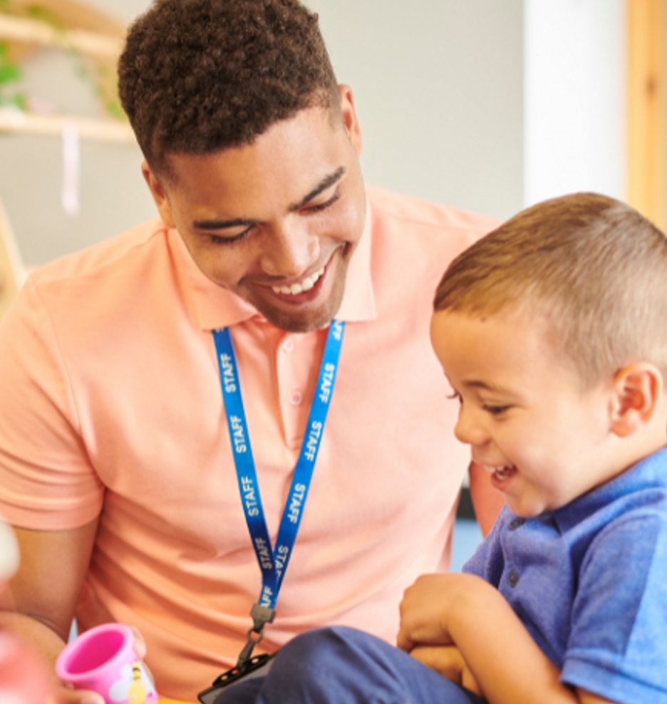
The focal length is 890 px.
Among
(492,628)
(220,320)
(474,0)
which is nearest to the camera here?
(492,628)

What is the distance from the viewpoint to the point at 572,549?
754mm

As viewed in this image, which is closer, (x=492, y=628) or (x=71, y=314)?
(x=492, y=628)

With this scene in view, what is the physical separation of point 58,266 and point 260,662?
0.59 metres

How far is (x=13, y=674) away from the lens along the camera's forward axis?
1.08 feet

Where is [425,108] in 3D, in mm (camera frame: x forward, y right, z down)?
(3445, 356, -947)

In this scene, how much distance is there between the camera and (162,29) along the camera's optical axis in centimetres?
94

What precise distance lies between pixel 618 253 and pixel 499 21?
2808 millimetres

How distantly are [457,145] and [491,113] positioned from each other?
18 cm

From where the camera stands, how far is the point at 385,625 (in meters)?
1.19

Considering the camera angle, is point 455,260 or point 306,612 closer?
point 455,260

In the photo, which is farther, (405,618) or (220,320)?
(220,320)

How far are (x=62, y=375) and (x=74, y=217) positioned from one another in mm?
2013

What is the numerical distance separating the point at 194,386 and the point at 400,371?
27 cm

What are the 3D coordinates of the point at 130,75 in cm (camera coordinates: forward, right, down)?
(100, -23, -31)

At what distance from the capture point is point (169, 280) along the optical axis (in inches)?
45.8

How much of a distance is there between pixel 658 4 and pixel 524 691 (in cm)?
412

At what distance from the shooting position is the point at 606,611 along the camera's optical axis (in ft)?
2.22

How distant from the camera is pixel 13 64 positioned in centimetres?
251

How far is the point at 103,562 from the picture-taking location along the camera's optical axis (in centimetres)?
124

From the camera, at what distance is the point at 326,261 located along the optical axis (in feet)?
3.33

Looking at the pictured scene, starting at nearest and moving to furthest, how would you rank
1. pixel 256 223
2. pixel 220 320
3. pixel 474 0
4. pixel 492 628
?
pixel 492 628, pixel 256 223, pixel 220 320, pixel 474 0

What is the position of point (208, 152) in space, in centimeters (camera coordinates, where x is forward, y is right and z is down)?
(90, -13, -20)
